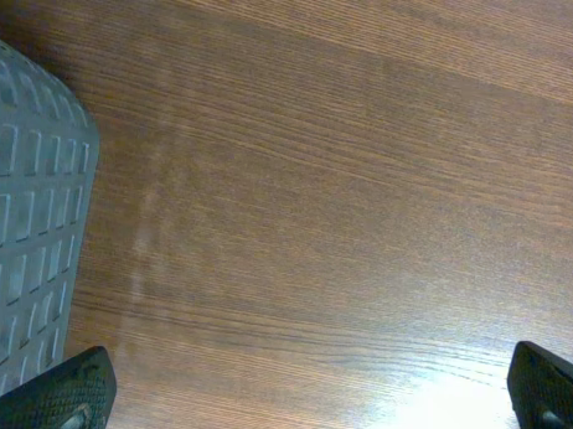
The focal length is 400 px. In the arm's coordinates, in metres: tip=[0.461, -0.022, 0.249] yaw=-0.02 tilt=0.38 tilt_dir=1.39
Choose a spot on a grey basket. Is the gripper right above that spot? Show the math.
Grey basket: at (6, 129)
Going straight down, the gripper lands at: (294, 237)
Error right in the image ≈ -0.147 m
Error up in the image ≈ 0.070 m
Image right, in the arm's axes = (cos(yaw), sin(yaw)) = (cos(-0.02), sin(-0.02)) = (1.000, -0.020)
Image up, in the arm's axes = (-sin(yaw), cos(yaw)) = (0.020, 1.000)
Move = error right × image right + error up × image up = -0.147 × (1.000, -0.020) + 0.070 × (0.020, 1.000) = (-0.146, 0.073) m
Target = tip + move = (0.461, -0.022) + (-0.146, 0.073) = (0.315, 0.051) m
Distance to move = √((-0.146)² + 0.073²) = 0.163 m
Lined up (within 0.02 m)? 0.163 ≥ 0.02, so no
